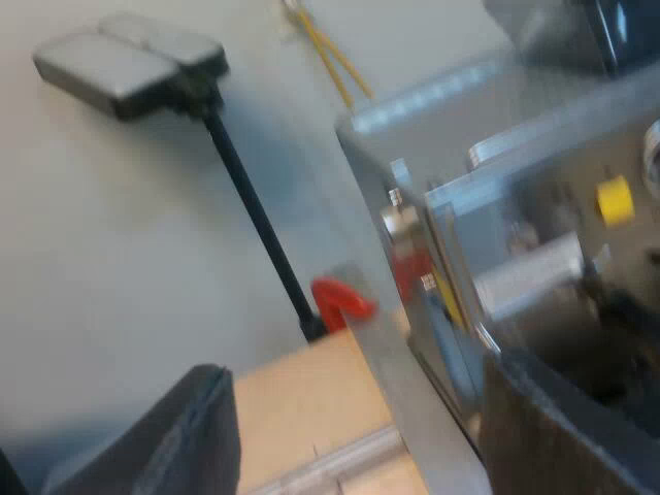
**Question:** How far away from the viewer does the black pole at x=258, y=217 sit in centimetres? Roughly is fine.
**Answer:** Close to 99 cm.

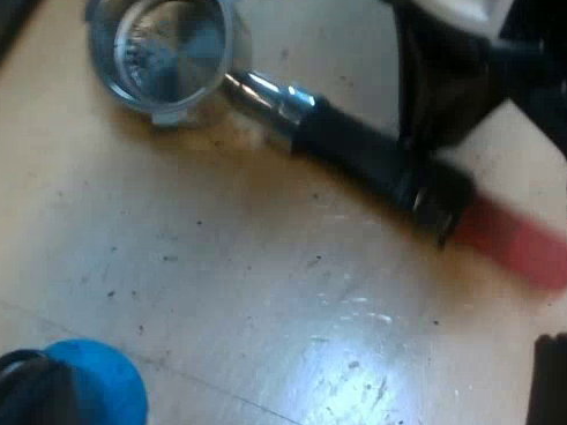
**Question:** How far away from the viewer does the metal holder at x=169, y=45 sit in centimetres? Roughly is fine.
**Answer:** Close to 30 cm.

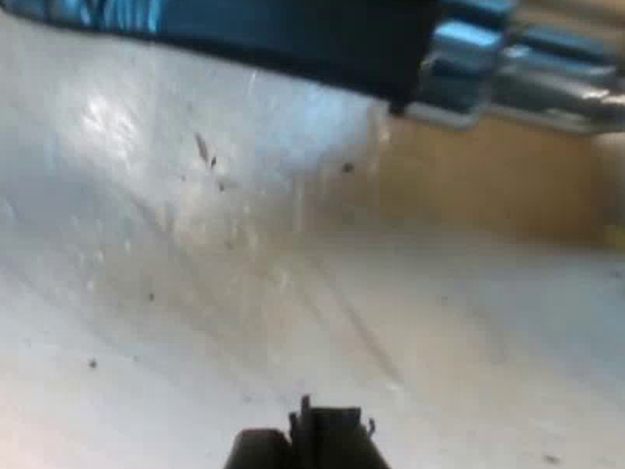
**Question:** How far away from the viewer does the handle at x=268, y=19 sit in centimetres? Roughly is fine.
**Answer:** Close to 17 cm.

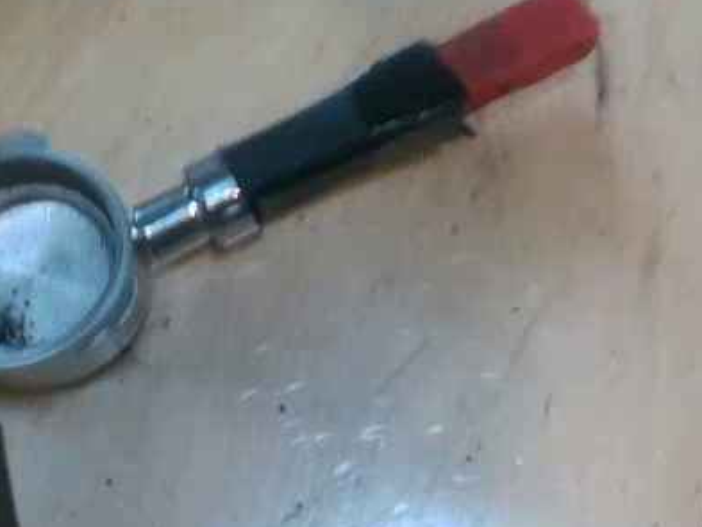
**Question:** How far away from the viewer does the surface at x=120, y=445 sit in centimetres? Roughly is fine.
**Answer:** Close to 29 cm.

